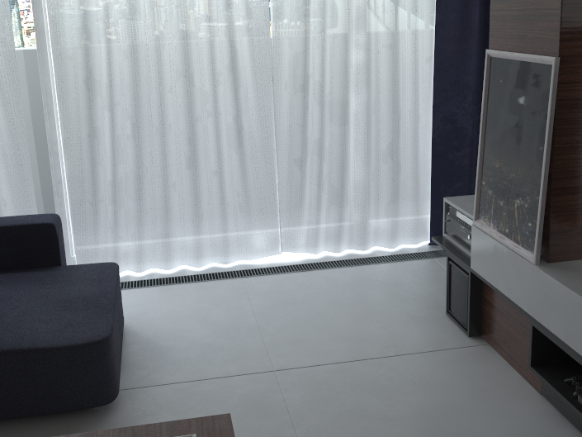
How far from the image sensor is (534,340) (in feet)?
8.48

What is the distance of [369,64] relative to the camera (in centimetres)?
392

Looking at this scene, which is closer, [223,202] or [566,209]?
[566,209]

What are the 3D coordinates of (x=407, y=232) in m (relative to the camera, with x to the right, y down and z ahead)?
(0.68, 0.08, 4.27)

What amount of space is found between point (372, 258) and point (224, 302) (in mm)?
970

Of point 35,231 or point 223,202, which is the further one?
point 223,202

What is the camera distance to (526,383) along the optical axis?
275cm

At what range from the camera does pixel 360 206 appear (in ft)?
13.6

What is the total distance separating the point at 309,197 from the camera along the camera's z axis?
13.5 feet

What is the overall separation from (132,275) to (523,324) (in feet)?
7.00

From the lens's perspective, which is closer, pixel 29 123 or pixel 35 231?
pixel 35 231

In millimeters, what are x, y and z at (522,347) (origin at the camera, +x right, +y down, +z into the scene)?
(871, 482, 2770)

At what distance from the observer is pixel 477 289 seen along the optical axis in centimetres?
307

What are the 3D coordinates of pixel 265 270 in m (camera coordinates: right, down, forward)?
(-0.14, 0.28, 4.02)

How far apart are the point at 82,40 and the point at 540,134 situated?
7.48 feet

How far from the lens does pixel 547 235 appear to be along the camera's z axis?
251cm

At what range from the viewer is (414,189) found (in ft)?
13.7

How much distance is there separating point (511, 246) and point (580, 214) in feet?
0.91

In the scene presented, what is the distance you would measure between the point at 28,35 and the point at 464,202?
2345 millimetres

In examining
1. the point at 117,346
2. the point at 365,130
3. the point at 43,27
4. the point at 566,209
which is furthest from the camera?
the point at 365,130

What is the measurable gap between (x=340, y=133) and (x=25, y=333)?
80.4 inches

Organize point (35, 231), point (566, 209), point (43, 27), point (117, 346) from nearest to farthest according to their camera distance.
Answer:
1. point (566, 209)
2. point (117, 346)
3. point (35, 231)
4. point (43, 27)

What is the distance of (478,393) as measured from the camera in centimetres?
270
